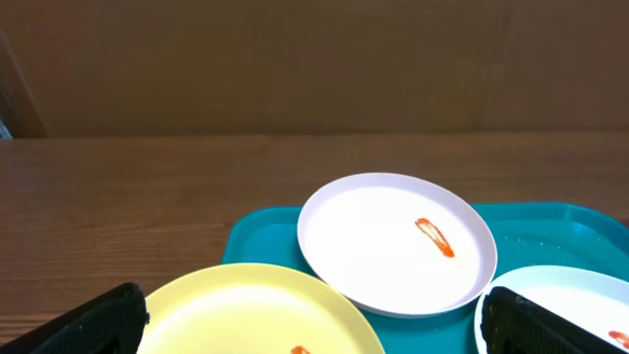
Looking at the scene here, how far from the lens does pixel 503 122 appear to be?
0.636 meters

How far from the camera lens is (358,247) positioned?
1.146 feet

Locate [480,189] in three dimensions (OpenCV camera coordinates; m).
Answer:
(0.218, 0.016, 0.459)

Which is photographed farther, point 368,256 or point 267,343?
point 368,256

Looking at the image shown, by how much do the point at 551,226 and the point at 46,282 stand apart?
515 millimetres

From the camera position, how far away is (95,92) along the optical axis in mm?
590

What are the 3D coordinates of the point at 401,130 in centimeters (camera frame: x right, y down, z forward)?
(15.9, -8.5, 63.8)

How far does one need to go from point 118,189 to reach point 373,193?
0.331 metres

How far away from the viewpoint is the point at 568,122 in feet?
2.100

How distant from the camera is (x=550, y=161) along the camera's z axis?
20.89 inches

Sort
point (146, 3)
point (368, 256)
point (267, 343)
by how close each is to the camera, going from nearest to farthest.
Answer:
point (267, 343)
point (368, 256)
point (146, 3)

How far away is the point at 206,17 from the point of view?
0.532 meters

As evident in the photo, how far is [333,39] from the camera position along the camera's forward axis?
0.551 m

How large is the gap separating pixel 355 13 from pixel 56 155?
1.680ft

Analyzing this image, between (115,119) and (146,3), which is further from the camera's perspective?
(115,119)

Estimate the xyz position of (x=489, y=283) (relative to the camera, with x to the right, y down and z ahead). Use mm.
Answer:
(146, 89, 290)

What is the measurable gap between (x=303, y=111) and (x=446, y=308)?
0.423 metres

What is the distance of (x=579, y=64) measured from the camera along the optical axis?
58.2cm

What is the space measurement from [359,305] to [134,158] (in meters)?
0.429

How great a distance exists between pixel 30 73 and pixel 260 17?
0.395 metres

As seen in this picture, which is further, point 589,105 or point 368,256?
point 589,105

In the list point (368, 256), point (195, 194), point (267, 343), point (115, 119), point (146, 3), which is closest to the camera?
point (267, 343)

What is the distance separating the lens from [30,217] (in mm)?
405
